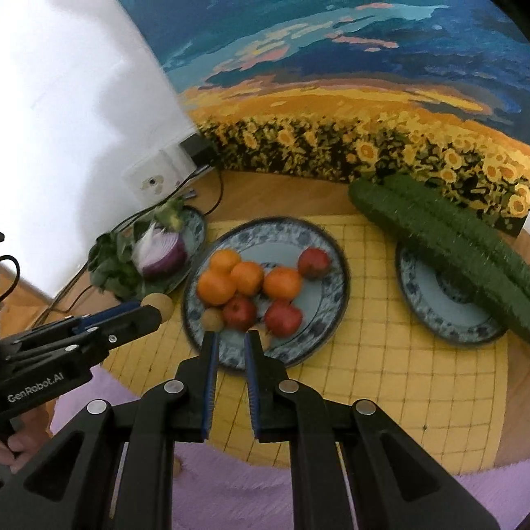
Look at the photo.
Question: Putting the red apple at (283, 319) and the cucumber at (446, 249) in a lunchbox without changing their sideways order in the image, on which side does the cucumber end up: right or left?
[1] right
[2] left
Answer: [1]

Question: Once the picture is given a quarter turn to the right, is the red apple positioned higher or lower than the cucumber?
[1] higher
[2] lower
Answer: [1]

